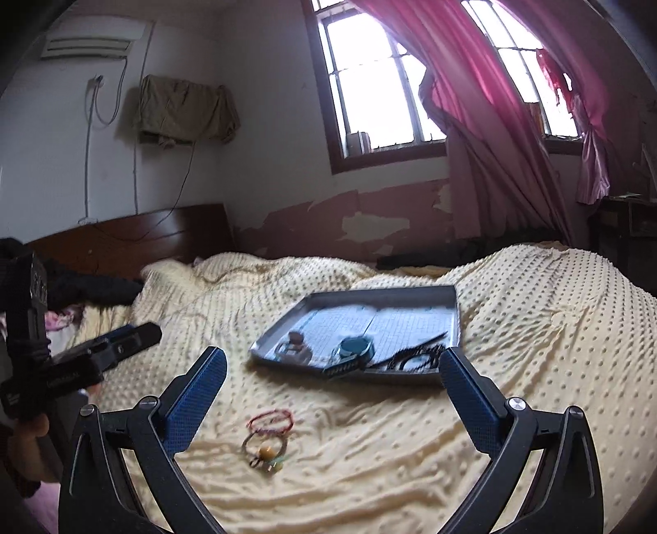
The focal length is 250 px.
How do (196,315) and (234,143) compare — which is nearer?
(196,315)

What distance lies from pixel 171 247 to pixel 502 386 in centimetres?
158.9

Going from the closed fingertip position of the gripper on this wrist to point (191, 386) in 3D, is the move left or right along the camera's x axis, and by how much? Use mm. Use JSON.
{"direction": "left", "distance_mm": 53}

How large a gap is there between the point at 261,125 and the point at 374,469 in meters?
1.812

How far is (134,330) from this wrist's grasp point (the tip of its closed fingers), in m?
0.138

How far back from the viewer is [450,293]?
46.1 centimetres

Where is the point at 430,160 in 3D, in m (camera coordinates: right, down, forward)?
(0.501, -0.582, 1.096)

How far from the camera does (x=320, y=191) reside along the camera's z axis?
1.403 m

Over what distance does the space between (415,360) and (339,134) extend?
130.9 cm

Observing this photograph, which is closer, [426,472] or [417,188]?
[426,472]

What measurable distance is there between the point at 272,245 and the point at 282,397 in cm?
140.9

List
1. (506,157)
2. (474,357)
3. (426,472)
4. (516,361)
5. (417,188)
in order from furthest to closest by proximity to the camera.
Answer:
(417,188), (506,157), (474,357), (516,361), (426,472)

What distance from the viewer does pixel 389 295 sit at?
530 millimetres

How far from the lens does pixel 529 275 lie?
1.352 ft

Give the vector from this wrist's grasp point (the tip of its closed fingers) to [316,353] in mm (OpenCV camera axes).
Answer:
(-25, 98, 302)

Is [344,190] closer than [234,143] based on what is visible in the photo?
Yes

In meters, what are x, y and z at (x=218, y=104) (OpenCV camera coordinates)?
(-0.830, -1.284, 1.422)

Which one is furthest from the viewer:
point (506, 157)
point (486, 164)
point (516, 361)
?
point (486, 164)

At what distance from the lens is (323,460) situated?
20.7cm

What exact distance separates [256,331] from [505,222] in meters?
1.134

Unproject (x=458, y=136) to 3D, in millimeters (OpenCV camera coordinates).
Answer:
(629, -685, 976)

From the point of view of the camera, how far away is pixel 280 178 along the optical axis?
1488mm

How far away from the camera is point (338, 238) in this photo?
143.3 cm

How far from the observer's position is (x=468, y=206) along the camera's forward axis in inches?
39.95

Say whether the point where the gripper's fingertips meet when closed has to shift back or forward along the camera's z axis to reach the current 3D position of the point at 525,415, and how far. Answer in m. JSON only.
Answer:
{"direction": "back", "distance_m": 0.078}

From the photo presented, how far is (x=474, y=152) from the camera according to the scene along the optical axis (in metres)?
0.952

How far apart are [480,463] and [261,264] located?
0.932m
